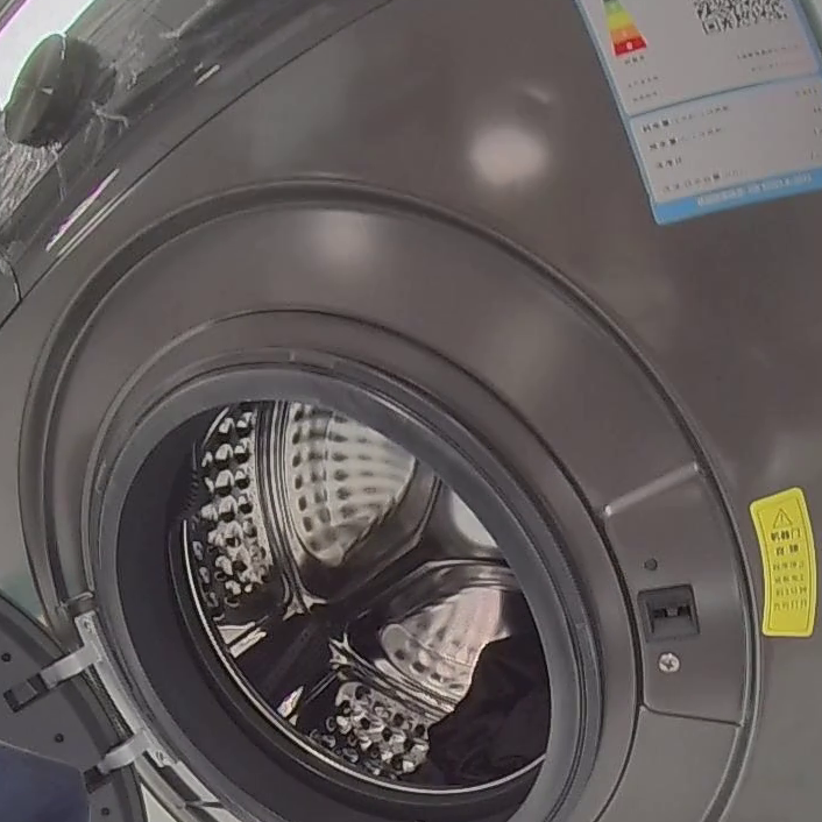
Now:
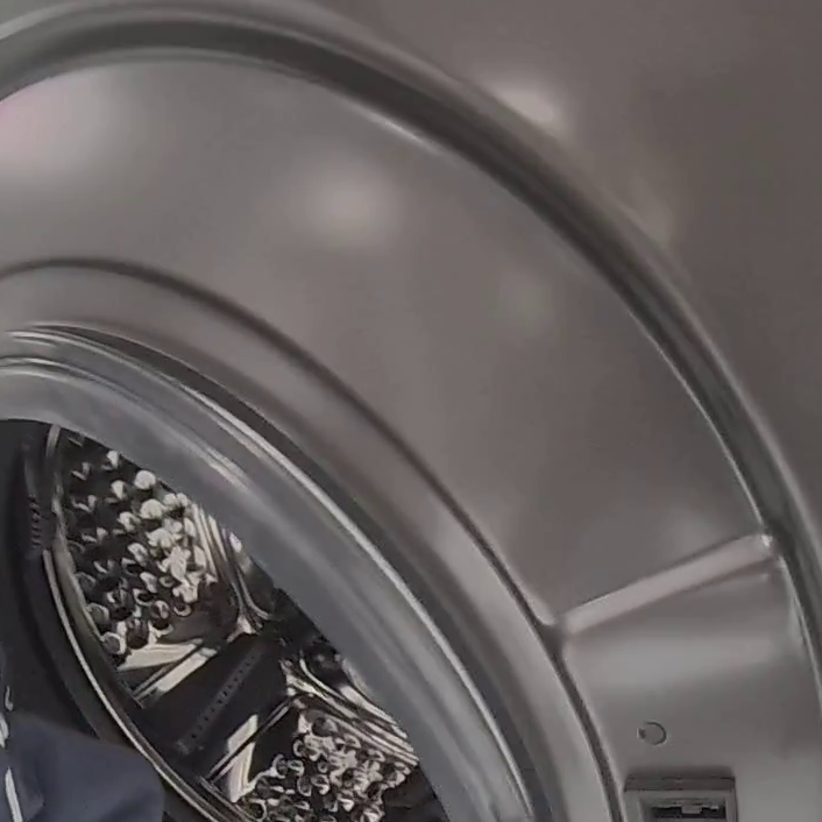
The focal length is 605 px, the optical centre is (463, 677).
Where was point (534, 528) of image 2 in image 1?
[595, 463]
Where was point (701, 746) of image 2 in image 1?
[676, 572]
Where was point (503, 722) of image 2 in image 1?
[574, 566]
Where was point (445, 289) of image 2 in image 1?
[562, 358]
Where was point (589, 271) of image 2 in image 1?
[623, 355]
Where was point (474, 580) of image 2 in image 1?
[563, 490]
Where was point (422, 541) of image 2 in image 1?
[538, 472]
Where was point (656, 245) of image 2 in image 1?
[649, 346]
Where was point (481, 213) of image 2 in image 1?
[580, 329]
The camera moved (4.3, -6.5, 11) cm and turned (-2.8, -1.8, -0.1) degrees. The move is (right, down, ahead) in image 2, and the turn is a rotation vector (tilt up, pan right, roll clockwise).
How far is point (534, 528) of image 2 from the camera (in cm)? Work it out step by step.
Match in image 1: (595, 463)
Lens distortion: too large to triangulate
Depth ≈ 9.8 cm
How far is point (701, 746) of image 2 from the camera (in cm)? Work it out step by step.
Match in image 1: (676, 572)
Lens distortion: too large to triangulate
Depth ≈ 10.5 cm
